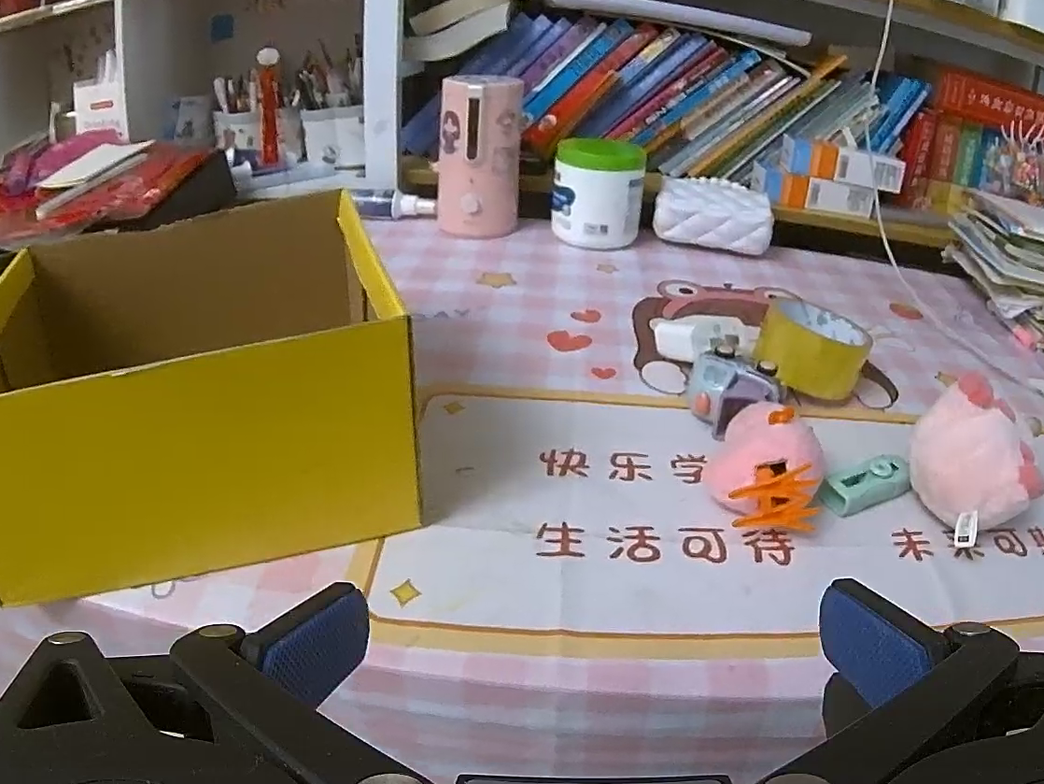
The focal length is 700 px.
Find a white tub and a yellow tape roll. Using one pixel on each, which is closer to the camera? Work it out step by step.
White tub: pixel (599, 192), depth ≈ 65.8 cm
Yellow tape roll: pixel (814, 347), depth ≈ 45.8 cm
Depths: 45.8 < 65.8
Closer: yellow tape roll
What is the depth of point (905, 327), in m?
0.624
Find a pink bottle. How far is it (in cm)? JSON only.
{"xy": [480, 155], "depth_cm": 64.8}
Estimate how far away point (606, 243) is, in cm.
68.8
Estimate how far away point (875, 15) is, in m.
0.736
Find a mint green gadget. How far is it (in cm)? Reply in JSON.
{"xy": [866, 485], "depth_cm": 38.6}
